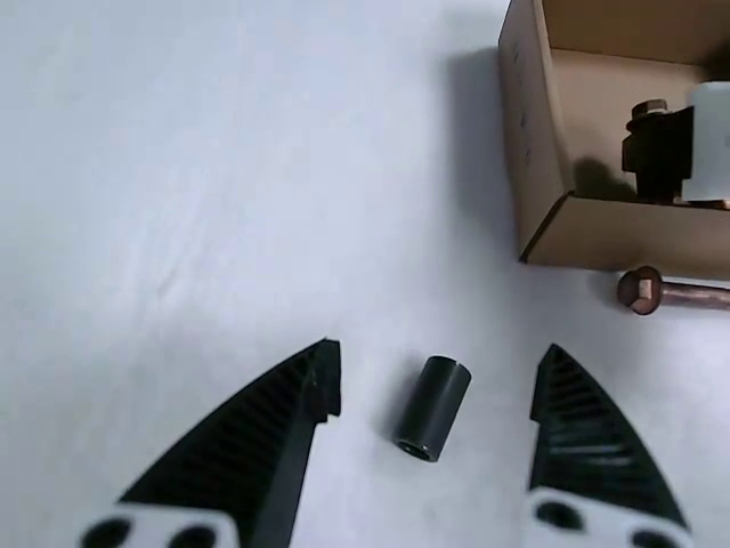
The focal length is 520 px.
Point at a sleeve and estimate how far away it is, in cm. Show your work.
Pixel: (434, 407)
Opposite edges: (411, 397), (455, 417)
Size in pixels = sqrt((455 - 411)^2 + (417 - 397)^2) = 48 px
Real size ≈ 1.7 cm
Depth = focal length * real size / size in pixels = 520 * 1.7 / 48 = 18.4 cm
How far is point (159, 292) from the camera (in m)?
0.202
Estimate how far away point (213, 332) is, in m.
0.197
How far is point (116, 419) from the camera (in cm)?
18.0
